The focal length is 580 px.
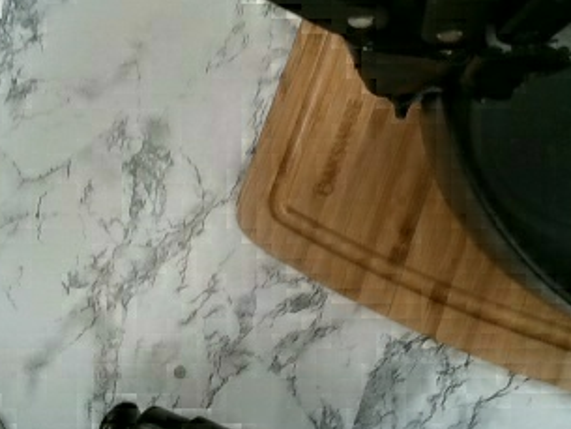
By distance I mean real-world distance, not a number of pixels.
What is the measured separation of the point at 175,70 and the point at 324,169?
0.377 ft

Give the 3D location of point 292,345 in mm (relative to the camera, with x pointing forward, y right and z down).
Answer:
(282, 4, 64)

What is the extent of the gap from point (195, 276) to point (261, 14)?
5.82 inches

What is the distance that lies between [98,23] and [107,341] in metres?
0.186

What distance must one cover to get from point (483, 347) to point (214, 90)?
0.629 ft

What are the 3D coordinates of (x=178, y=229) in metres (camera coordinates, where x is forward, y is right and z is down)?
(0.310, -0.056, 0.008)

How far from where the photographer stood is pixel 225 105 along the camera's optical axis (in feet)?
1.037

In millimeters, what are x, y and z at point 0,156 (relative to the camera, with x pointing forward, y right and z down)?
(352, -168, -34)

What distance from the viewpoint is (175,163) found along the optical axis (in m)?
0.318

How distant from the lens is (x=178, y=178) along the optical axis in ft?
1.036

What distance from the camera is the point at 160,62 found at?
33.3cm

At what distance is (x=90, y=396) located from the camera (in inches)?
12.12

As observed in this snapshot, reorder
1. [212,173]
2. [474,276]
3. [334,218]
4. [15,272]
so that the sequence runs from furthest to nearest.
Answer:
[15,272] → [212,173] → [334,218] → [474,276]

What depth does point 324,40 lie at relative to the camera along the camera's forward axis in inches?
11.36

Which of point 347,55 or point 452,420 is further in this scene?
point 347,55

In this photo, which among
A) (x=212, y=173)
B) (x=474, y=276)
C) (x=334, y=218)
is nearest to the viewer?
(x=474, y=276)

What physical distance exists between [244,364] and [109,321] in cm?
7.9

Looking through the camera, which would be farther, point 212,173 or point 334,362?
point 212,173

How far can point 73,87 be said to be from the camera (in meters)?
0.347

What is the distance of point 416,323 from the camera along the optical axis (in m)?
0.250

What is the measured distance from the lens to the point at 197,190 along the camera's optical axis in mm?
311

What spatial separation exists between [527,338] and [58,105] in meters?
0.282

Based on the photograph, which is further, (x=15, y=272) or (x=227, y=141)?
(x=15, y=272)
